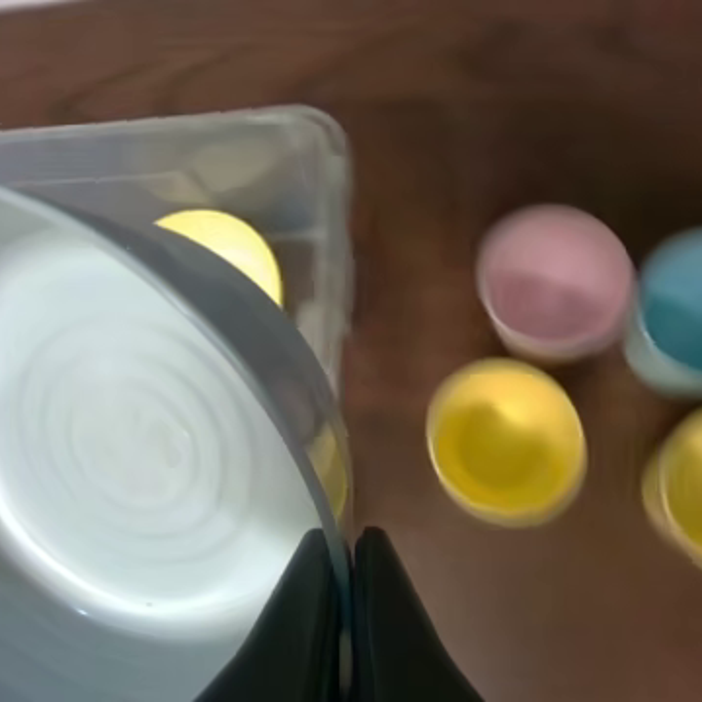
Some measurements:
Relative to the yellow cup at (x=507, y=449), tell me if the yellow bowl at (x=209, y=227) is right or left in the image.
left

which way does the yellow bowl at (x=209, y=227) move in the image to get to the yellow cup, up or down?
down

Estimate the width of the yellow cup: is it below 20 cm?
yes

